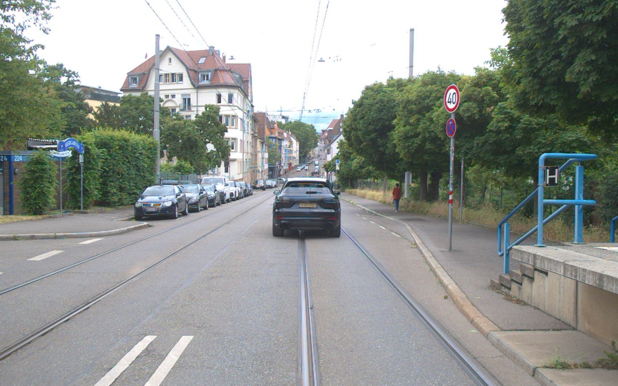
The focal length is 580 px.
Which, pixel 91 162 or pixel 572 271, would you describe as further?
pixel 91 162

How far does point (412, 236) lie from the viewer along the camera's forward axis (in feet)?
57.8

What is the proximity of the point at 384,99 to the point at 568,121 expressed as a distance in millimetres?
17427

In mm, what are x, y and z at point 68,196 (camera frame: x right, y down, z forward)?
(-10600, 155, 25870)

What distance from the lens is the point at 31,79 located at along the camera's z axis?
68.3 feet

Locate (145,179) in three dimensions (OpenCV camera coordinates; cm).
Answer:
(-974, -75, 3474)

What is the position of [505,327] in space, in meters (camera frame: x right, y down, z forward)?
(2.06, 1.35, 6.15)

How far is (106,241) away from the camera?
15433mm

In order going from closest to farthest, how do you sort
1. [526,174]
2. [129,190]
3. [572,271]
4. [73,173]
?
1. [572,271]
2. [526,174]
3. [73,173]
4. [129,190]

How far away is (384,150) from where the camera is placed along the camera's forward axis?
30.5m

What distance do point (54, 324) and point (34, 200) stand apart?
16.5 m

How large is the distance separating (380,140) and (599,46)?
2138cm

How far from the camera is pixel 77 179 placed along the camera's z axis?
25.9m

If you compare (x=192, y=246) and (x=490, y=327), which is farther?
(x=192, y=246)

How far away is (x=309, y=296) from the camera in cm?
848

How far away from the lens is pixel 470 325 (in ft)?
22.0

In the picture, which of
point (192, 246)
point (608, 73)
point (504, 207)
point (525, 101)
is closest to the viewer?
point (608, 73)

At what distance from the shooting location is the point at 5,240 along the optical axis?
14175mm

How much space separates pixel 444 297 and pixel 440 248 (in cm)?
564

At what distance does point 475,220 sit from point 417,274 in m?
13.4

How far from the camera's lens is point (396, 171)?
36.0m

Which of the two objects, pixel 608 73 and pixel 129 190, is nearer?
pixel 608 73

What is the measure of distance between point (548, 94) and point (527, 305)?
438cm
